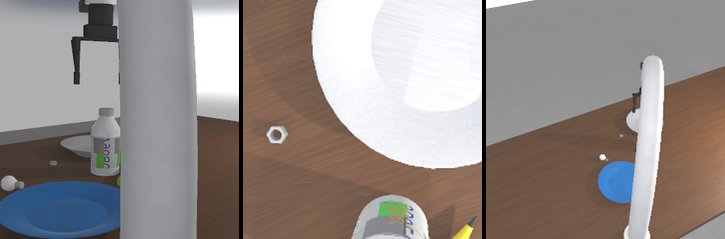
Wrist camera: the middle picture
### How much distance separates the camera from the plate at (441,37), in centimetres? Digits only.
31.6

### Distance of the surface at (289,34) from camera < 60 cm? (Y/N)
Y

### Depth estimate for the nut at (273,138), please. I need it in centimetres. Digits only.
34.4

